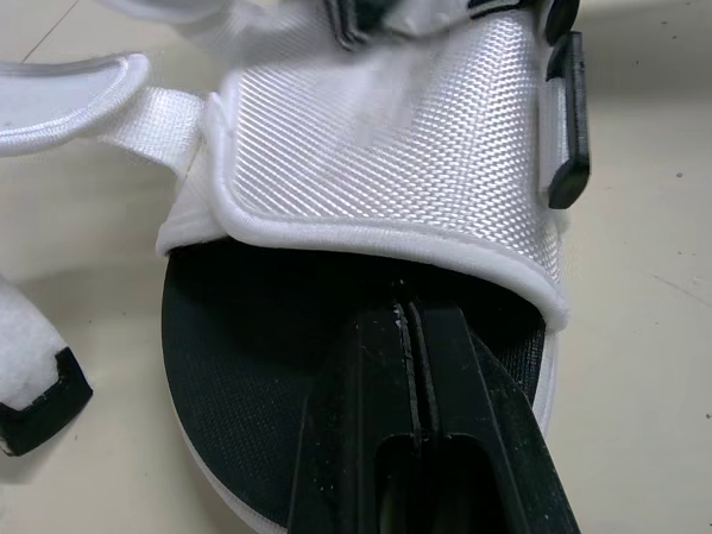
So how far away from us is the spot at column 214, row 346 in this picture? Give it in metres. Leave out the unit.
0.107
Along the viewing direction, how far away is the spot at column 428, row 244? Give it in metres. Leave out the unit.
0.079
Of the spot at column 509, row 431 and the spot at column 699, row 282, which is a longer way from the camera?
spot at column 699, row 282
How far from the camera would you say the spot at column 294, row 146 is? Give it in metres. Leave out the unit.
0.103
